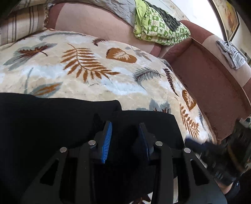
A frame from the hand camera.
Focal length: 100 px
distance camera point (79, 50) Roughly 23.1 centimetres
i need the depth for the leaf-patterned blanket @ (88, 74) Roughly 19.1 centimetres
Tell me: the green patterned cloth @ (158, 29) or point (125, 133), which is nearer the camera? Point (125, 133)
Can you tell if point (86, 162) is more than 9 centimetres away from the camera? No
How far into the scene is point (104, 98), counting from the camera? Roughly 17.3 centimetres
